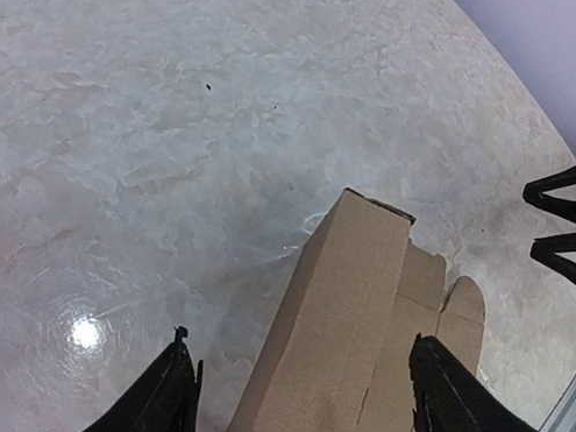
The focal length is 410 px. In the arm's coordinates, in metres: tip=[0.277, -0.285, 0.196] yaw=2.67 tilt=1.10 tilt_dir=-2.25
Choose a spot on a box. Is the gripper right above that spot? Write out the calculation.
Box: pixel (332, 375)
Where the gripper would land: (198, 385)
Gap right in the picture: about 0.052 m
Gap up in the picture: about 0.003 m
Picture right, in the arm's axes = (cos(yaw), sin(yaw)) = (cos(2.67), sin(2.67)) = (-0.891, 0.454)
Picture up, in the arm's axes = (-sin(yaw), cos(yaw)) = (-0.454, -0.891)
Move = gap right * picture right + gap up * picture up = 0.052 * (-0.891, 0.454) + 0.003 * (-0.454, -0.891) = (-0.048, 0.021) m
New position = tip + move = (0.277, -0.285) + (-0.048, 0.021) = (0.229, -0.264) m
Distance to move = sqrt((-0.048)^2 + 0.021^2) = 0.052 m
Lined up (within 0.02 m)? 0.052 >= 0.02, so no
